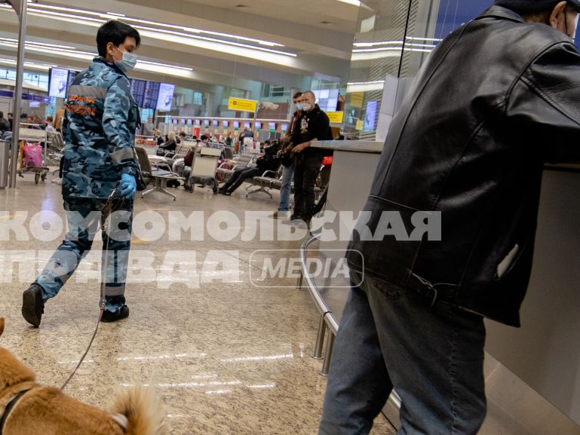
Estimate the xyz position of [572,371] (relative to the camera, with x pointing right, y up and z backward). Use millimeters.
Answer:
(767, -444, -1950)

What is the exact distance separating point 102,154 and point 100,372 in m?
1.31

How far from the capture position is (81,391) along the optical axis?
2751 mm

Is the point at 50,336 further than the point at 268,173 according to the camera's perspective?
No

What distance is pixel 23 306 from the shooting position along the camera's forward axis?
11.3 ft

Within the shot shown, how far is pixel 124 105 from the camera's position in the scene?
141 inches

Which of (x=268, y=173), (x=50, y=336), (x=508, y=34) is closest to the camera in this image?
(x=508, y=34)

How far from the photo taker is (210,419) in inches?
109

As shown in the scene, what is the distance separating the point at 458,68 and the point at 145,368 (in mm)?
2198

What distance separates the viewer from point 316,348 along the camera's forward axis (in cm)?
395

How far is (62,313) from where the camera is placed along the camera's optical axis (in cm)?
391

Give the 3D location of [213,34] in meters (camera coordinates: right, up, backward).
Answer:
(-3.68, 8.21, -27.92)

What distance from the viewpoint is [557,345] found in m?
2.03

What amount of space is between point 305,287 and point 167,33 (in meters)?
25.4

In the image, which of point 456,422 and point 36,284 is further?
point 36,284

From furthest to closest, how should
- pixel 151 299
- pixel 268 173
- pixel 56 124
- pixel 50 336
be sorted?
pixel 56 124 > pixel 268 173 > pixel 151 299 > pixel 50 336

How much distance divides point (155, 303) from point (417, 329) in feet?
9.76

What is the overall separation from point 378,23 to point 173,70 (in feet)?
125

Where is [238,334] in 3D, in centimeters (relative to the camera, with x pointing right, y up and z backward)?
(-37, -79, -411)

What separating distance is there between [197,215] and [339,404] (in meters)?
8.02

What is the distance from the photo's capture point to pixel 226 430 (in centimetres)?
269

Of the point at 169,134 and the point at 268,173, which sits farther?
the point at 169,134

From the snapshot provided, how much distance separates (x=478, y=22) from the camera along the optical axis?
1.91 m
